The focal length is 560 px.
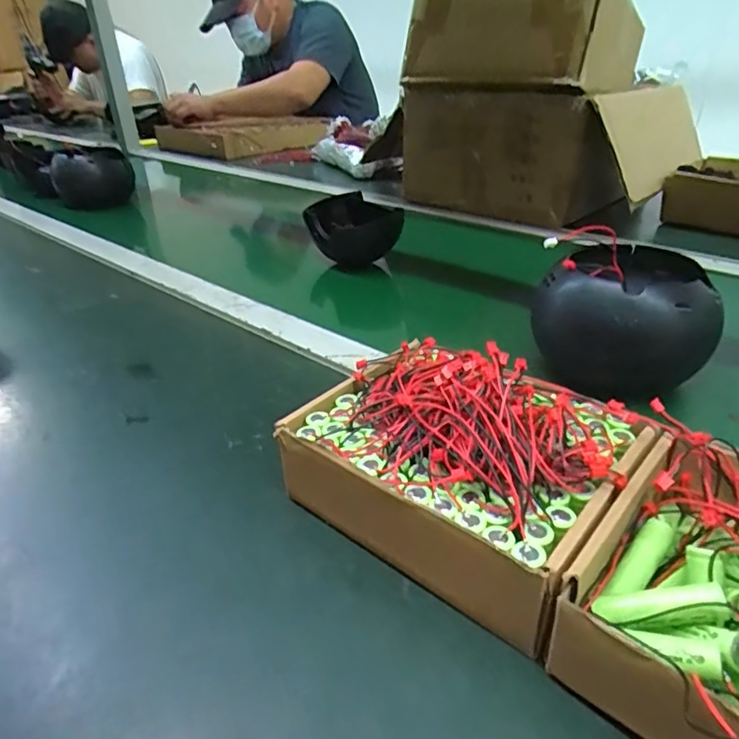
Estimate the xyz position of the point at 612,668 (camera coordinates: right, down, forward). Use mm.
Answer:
(91, 111, 208)

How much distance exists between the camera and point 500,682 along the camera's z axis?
0.238m

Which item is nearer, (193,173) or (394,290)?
(394,290)

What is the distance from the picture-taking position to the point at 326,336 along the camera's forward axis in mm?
530

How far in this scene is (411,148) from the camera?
0.940m

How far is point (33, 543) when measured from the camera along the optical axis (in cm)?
31.2

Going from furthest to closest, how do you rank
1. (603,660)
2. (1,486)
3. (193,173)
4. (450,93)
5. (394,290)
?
(193,173)
(450,93)
(394,290)
(1,486)
(603,660)

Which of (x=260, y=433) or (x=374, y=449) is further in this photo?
(x=260, y=433)

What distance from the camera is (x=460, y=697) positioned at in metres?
0.236

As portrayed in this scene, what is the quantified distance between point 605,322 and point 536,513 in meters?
0.196

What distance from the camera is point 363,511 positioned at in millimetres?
286

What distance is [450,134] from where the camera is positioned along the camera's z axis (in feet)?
2.812

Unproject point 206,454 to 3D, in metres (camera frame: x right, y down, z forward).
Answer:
(-0.110, 0.057, 0.375)

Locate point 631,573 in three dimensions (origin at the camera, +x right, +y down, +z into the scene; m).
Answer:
(0.116, 0.091, 0.247)

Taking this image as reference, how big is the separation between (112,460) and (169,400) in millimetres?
71

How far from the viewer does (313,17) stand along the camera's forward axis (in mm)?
1545

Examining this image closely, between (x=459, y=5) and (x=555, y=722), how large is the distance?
0.856 meters

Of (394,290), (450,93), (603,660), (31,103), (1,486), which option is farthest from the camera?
(31,103)

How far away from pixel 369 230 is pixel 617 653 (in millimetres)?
523

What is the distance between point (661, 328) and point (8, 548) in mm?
429

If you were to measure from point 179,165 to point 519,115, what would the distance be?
2.981 ft

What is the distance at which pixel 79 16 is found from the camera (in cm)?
181.7

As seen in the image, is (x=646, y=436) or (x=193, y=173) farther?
(x=193, y=173)
